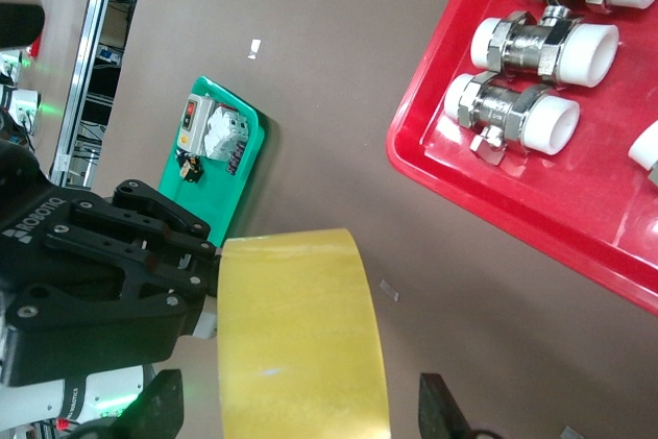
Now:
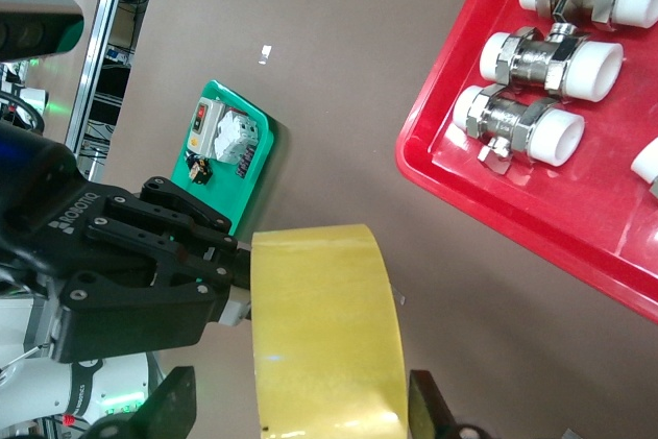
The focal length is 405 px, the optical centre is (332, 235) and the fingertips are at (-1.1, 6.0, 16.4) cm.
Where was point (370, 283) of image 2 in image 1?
[350, 294]
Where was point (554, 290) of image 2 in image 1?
[551, 284]
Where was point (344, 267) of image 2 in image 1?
[321, 277]
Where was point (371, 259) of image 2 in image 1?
[352, 267]
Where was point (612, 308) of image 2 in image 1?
[611, 300]
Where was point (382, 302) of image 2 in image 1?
[362, 316]
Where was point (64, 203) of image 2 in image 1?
[22, 210]
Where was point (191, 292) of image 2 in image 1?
[159, 305]
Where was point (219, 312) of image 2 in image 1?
[192, 324]
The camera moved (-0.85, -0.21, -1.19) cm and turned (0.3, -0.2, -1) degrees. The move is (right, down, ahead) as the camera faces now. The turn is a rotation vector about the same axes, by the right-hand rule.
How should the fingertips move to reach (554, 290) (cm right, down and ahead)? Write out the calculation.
Match in image 1: (551, 284)
Lens distortion: small
Without the rotation = (551, 284) rotated by (-0.3, 0.2, 1) degrees = (552, 290)
Parallax in x = 552 - 554 = -2 px, too small to triangulate
Depth ~ 33.6 cm
Right of the camera ~ 18.6 cm
Down from the camera ~ 4.6 cm
From the fingertips = (right, down, depth) - fingertips = (18.6, 4.6, 33.6) - (-1.1, 6.0, 16.4) = (19.7, -1.4, 17.2) cm
Between the fingers? no
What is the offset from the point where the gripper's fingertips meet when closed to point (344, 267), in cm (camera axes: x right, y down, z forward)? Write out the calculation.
Match in image 1: (321, 277)
Lens distortion: small
Without the rotation = (321, 277) rotated by (-0.3, 0.2, 1) degrees = (322, 279)
Parallax in x = 322 - 344 = -22 px
Pixels from centre = 322 - 332 = -10 px
Depth = (focal length * move right - pixels from centre * move ahead) / parallax = (405 * (-0.85) - (-10) * (-1.19)) / (-22) = (-344.25 - 11.9) / (-22) = -356.15 / (-22) = 16.2 cm
Right of the camera = (x - centre x) * depth / focal length = (344 - 332) * 16.2 / 405 = 0.5 cm
Down from the camera = (y - centre y) * depth / focal length = (267 - 235) * 16.2 / 405 = 1.3 cm
From the fingertips = (right, down, depth) - fingertips = (0.5, 1.3, 16.2) - (-1.1, 6.0, 16.4) = (1.6, -4.7, -0.2) cm
Between the fingers? no
